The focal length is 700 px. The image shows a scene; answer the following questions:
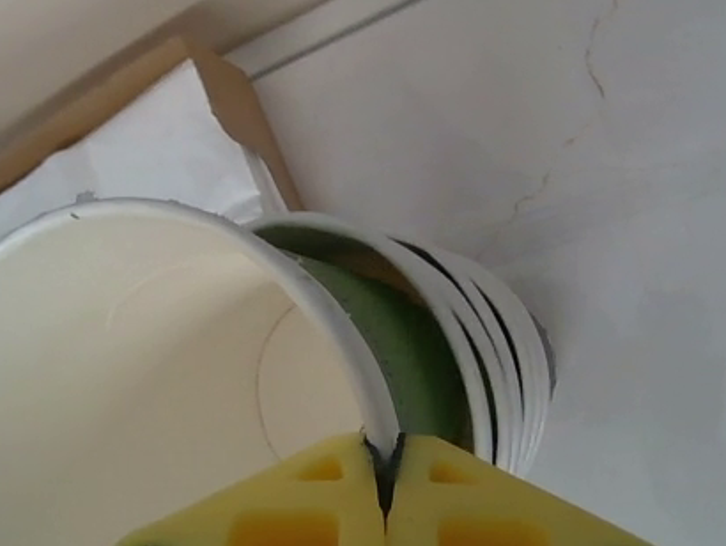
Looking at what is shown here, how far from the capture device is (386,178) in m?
0.348

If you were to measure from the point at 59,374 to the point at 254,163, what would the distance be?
0.218 m

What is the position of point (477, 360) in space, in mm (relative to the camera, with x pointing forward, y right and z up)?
(149, 24, -18)

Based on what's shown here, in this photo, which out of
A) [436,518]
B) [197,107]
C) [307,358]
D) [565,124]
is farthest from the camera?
[197,107]

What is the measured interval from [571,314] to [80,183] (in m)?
0.259

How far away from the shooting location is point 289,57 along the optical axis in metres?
0.380

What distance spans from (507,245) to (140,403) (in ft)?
0.682

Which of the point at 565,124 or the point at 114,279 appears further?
the point at 565,124

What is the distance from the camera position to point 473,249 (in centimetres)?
32.9

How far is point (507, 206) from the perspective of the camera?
324 mm

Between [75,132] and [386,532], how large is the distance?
0.362 m

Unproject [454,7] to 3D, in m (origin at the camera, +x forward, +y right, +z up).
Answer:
(0.339, 0.046, 0.132)

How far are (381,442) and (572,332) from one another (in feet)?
0.792

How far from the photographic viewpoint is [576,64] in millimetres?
314

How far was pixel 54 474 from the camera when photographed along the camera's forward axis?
0.137 meters

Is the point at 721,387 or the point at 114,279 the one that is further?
the point at 721,387

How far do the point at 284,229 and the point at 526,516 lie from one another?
101 mm

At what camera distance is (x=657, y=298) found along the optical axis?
29.6 cm

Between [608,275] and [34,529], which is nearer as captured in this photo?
[34,529]

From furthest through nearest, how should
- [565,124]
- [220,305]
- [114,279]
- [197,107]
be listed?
[197,107]
[565,124]
[220,305]
[114,279]

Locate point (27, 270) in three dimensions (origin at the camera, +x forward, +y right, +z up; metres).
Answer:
(0.112, -0.054, 0.001)

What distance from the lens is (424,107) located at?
0.342 meters

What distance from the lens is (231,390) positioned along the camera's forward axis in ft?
0.584
